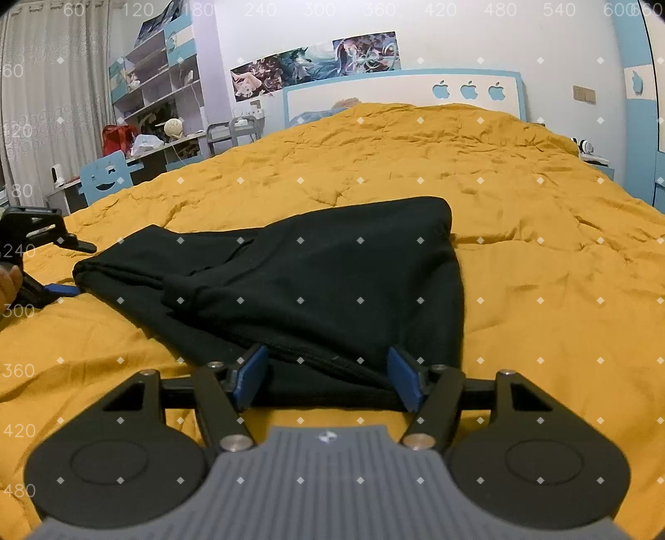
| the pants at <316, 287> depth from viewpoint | 16.3 cm |
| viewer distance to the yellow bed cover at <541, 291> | 17.3 cm |
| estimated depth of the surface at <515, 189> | 39.5 cm |
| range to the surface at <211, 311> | 15.6 cm |
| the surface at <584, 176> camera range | 55.9 cm |
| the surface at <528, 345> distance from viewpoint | 14.1 cm |
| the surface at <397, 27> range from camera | 142.8 cm |
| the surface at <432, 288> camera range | 16.6 cm |
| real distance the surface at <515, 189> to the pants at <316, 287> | 39.1 cm |
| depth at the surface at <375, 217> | 23.5 cm |
